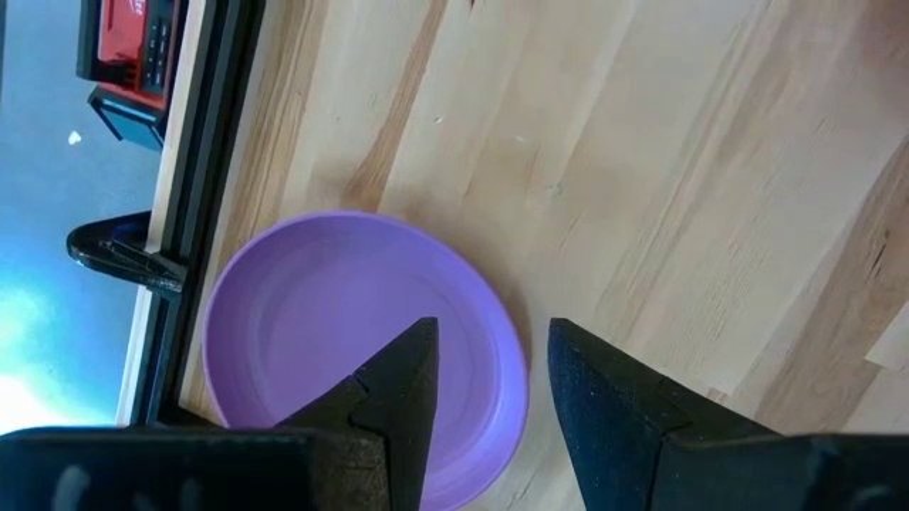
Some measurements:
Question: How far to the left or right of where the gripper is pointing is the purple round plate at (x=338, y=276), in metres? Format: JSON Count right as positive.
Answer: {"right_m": -0.082}

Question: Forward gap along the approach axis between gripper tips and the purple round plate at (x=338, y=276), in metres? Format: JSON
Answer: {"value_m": 0.160}

